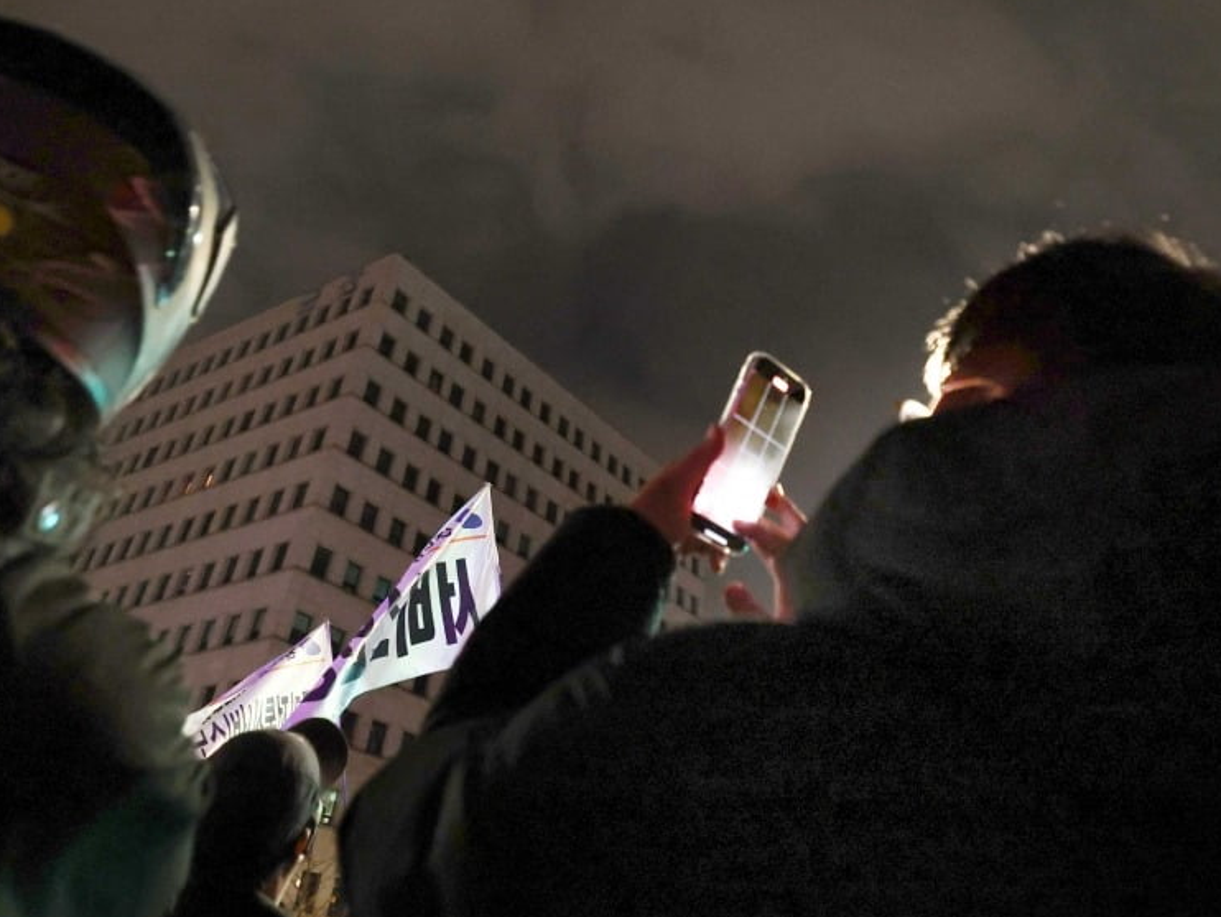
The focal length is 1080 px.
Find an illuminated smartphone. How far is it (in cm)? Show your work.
Pixel: (749, 446)
Endpoints: (714, 545), (780, 363)
Size in pixels = sqrt((780 - 714)**2 + (545 - 363)**2) = 194 px
Real size ~ 15.2 cm
Depth = focal length * real size / size in pixels = 1080 * 15.2 / 194 = 84.6 cm
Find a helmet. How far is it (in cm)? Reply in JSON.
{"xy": [17, 186], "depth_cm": 63.0}
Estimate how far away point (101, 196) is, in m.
0.644
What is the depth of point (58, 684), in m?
0.564
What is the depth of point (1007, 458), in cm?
54.9
